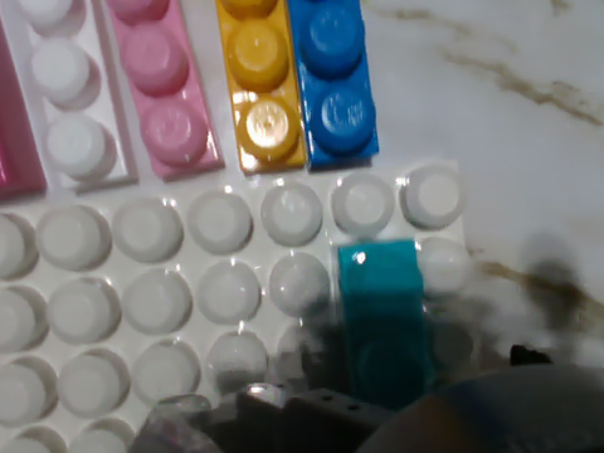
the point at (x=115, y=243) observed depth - 25.1cm
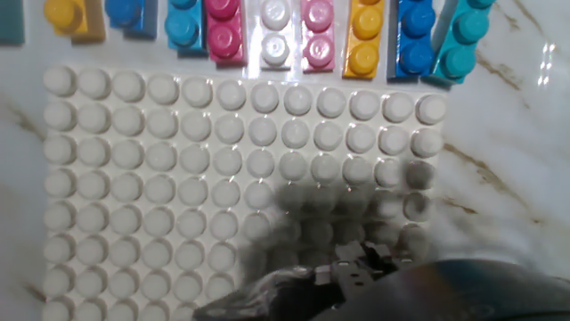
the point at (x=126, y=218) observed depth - 39.4cm
